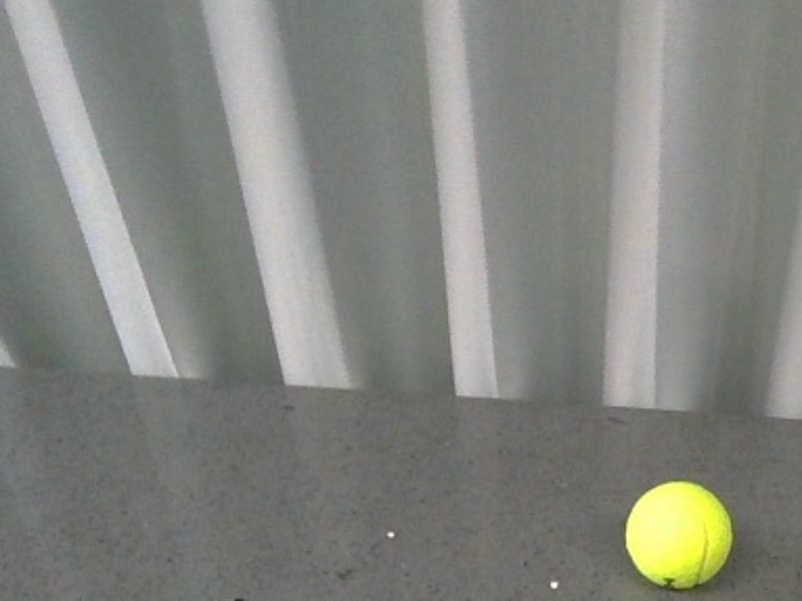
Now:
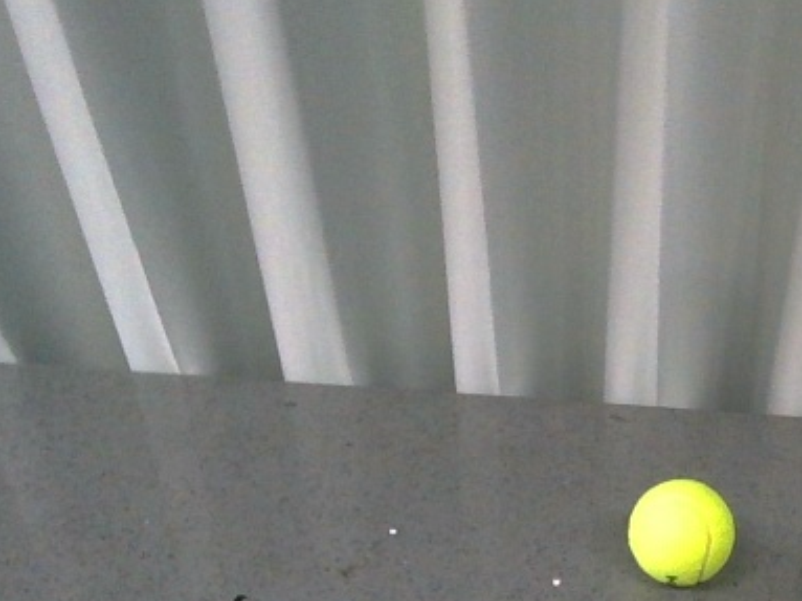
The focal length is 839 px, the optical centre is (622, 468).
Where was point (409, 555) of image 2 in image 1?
[407, 558]
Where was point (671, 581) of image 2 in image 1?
[668, 583]
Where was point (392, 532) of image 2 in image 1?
[390, 535]
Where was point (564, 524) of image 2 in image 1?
[562, 527]
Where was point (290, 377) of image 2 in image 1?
[288, 381]
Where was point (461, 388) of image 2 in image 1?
[460, 391]
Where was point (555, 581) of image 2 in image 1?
[553, 583]
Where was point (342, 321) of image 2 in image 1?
[340, 324]
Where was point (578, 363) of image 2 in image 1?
[577, 365]
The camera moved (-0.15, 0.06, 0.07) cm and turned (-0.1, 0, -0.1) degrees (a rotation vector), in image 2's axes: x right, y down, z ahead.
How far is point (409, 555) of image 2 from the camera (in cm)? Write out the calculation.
Same point in image 1: (407, 558)
Lens distortion: small
With the camera's turn undone = (407, 558) rotated by (0.1, 0, 0.1) degrees = (407, 556)
Parallax in x = 407 − 409 = -2 px, too small to triangulate
Depth by eye ≈ 55.0 cm
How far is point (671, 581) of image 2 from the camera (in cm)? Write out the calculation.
Same point in image 1: (668, 583)
Lens distortion: small
With the camera's turn undone = (668, 583) rotated by (0.1, 0, 0.1) degrees = (668, 582)
Parallax in x = 668 − 671 = -3 px, too small to triangulate
Depth by eye ≈ 52.7 cm
